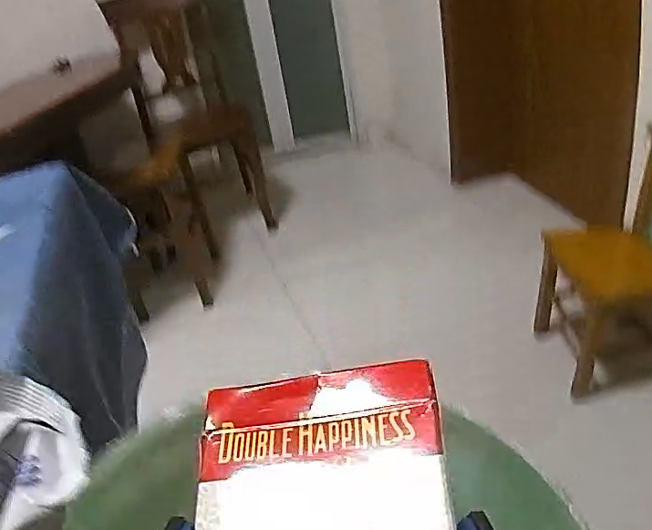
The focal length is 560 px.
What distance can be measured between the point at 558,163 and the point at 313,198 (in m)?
0.916

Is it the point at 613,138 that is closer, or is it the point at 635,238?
the point at 635,238

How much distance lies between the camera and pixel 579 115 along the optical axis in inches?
62.99

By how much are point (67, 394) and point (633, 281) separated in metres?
1.033

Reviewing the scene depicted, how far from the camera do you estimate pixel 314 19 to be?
7.631 ft

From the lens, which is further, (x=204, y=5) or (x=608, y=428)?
(x=204, y=5)

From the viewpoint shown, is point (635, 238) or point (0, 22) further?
point (0, 22)

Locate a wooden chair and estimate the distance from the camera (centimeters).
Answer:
(626, 267), 105.0 centimeters

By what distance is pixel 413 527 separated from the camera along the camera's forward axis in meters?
0.098

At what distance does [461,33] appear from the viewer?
5.998 feet

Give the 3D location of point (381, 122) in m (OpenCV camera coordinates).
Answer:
(0.255, -0.678, 2.579)

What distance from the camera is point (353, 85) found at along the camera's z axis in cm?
246.3

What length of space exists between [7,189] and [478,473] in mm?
648

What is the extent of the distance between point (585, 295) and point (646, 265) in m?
0.180

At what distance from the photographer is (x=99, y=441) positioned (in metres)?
0.350

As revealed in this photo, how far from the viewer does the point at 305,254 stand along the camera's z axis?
180.2 cm

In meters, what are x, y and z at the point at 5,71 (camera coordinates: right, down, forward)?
(-1.269, -0.863, 1.926)

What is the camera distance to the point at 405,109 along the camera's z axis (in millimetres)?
2394

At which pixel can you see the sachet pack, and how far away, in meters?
(51, 457), 0.125 meters
